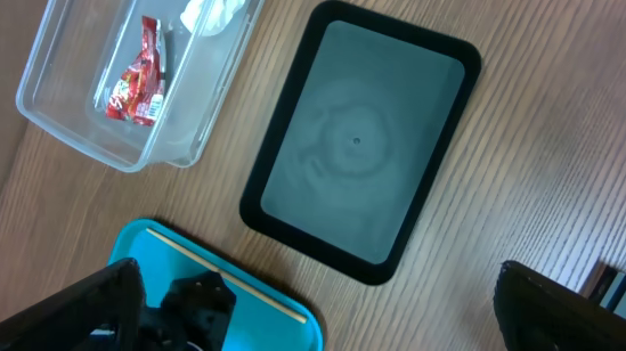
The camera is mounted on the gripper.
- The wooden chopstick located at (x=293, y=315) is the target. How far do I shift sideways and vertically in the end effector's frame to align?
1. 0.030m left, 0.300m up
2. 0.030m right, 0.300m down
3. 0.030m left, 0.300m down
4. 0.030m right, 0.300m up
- 3
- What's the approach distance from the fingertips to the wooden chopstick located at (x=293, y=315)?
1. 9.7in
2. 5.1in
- 1
